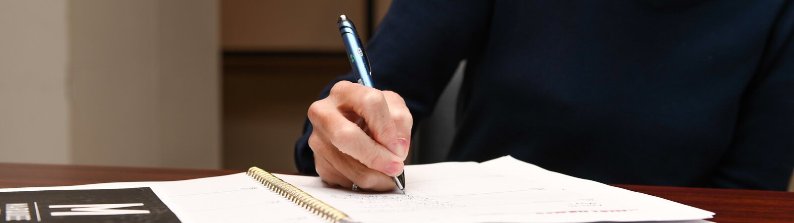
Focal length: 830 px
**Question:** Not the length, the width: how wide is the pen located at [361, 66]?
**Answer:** about 0.012 meters

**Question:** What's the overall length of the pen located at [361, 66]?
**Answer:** about 0.135 meters

